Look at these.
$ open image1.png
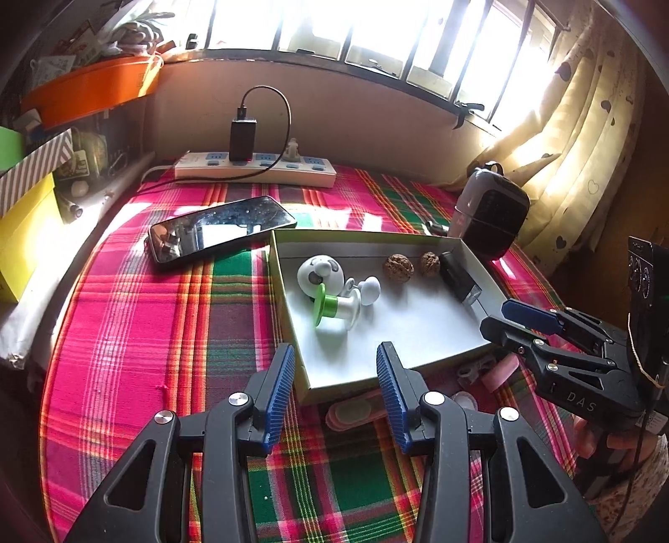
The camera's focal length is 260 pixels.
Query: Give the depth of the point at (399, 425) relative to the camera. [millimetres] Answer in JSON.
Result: {"result_mm": 74}
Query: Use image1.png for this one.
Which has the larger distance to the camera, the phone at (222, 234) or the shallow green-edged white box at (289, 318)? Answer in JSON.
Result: {"result": "phone"}
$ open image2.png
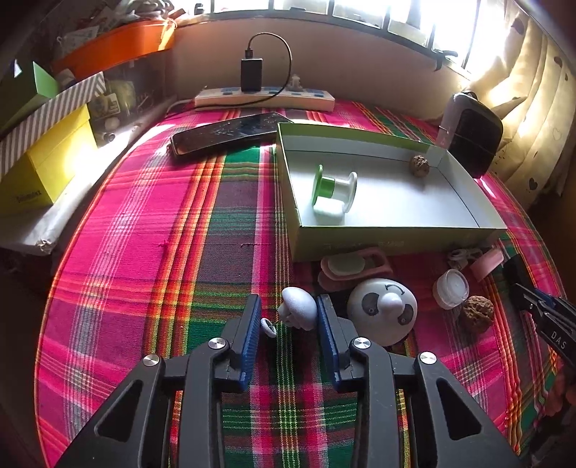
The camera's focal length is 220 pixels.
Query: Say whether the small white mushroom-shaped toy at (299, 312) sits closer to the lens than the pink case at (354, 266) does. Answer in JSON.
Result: {"result": true}
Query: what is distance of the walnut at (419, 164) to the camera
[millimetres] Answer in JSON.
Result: {"result_mm": 216}
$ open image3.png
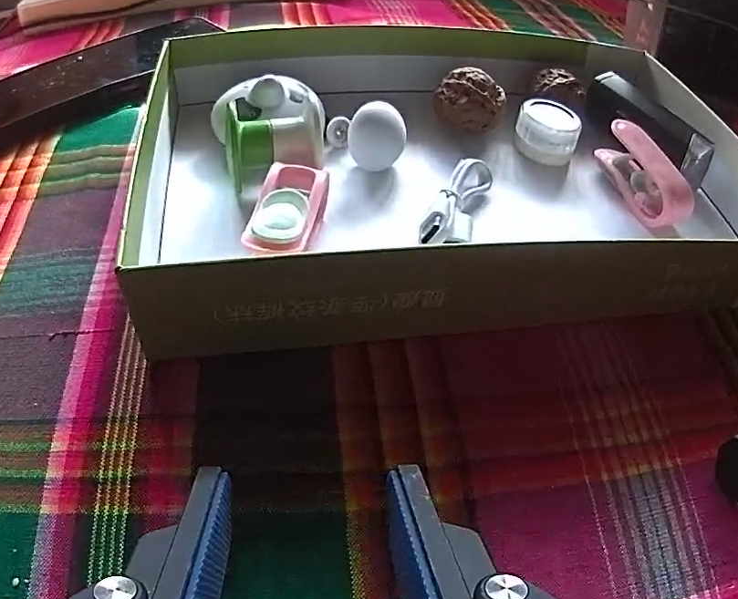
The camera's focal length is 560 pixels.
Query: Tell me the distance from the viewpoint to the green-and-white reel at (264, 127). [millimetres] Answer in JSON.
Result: {"result_mm": 178}
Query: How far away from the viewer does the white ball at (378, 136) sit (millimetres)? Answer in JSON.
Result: {"result_mm": 194}
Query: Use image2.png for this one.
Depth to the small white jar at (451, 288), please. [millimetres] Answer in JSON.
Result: {"result_mm": 123}
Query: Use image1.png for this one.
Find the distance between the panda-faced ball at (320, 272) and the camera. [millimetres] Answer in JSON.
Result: {"result_mm": 217}
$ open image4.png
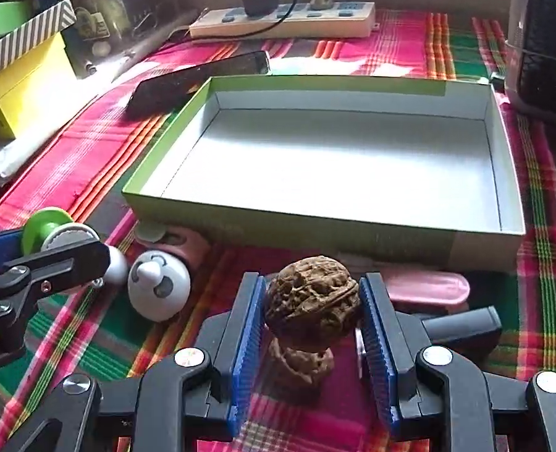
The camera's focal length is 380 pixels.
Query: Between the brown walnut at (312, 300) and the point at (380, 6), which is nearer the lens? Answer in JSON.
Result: {"result": "brown walnut at (312, 300)"}
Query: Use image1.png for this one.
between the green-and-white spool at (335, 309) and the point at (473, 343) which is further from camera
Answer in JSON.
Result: {"result": "point at (473, 343)"}
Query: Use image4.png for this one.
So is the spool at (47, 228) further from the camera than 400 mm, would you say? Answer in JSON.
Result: {"result": false}
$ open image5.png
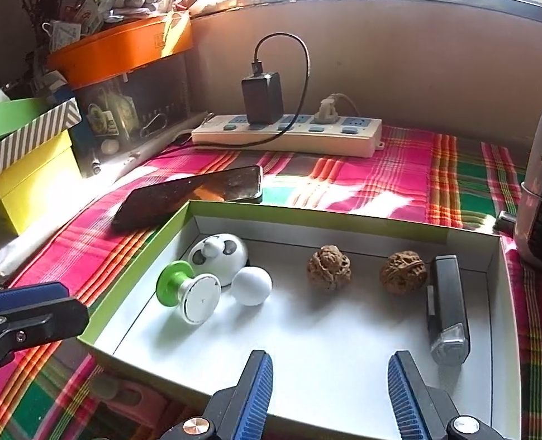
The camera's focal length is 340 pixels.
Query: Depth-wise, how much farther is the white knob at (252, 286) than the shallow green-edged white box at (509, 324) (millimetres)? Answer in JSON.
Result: {"result_mm": 70}
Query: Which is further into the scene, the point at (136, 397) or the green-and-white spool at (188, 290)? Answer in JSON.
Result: {"result": "green-and-white spool at (188, 290)"}
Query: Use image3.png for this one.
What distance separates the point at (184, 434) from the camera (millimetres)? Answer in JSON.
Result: {"result_mm": 132}
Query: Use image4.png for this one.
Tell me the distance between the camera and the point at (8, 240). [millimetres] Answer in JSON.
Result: {"result_mm": 151}
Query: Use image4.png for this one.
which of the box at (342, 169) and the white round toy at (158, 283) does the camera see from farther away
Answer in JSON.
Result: {"result": "box"}
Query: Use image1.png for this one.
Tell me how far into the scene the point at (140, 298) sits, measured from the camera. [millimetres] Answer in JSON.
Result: {"result_mm": 174}
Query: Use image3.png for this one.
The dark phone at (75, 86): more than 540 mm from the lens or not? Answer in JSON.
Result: {"result": false}
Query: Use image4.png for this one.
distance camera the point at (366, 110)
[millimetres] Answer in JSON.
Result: {"result_mm": 294}
